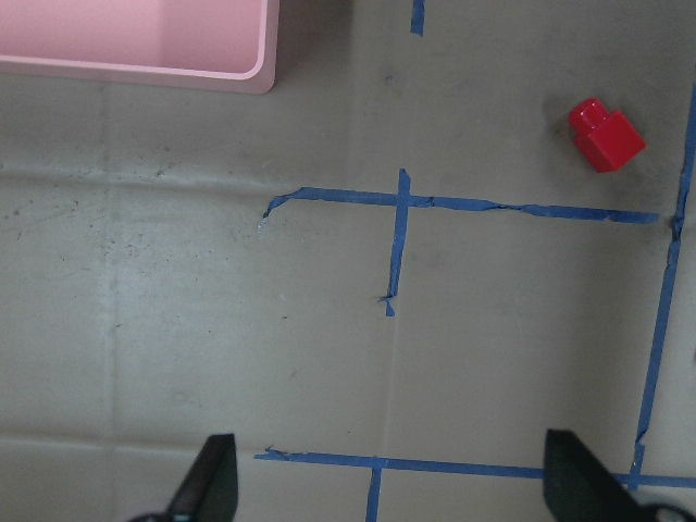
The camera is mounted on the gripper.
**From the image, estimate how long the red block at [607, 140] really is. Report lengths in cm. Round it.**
6 centimetres

